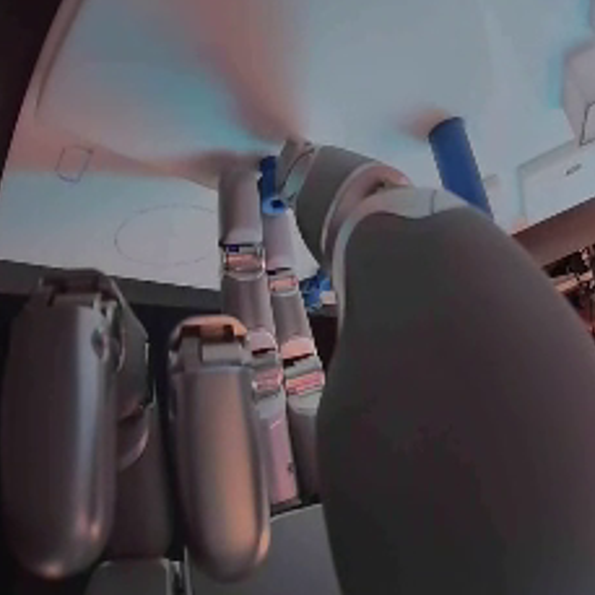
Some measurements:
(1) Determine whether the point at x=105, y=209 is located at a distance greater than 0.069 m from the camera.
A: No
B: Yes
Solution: B
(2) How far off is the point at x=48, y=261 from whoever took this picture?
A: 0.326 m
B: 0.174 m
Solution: B
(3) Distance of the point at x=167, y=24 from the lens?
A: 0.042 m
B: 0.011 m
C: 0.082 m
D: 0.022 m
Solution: C
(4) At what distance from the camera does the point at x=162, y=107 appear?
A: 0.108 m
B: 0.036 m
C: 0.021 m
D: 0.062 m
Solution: A
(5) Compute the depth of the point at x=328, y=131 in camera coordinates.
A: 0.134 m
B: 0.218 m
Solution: A
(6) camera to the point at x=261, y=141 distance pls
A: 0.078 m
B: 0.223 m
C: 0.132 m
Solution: C
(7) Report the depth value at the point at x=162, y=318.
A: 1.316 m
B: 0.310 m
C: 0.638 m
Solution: B
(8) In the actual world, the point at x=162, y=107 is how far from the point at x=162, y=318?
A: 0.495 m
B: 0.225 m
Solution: B
